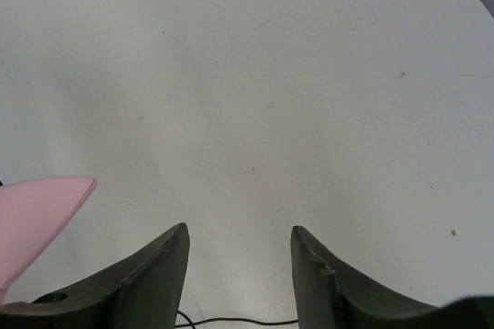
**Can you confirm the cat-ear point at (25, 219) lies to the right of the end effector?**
No

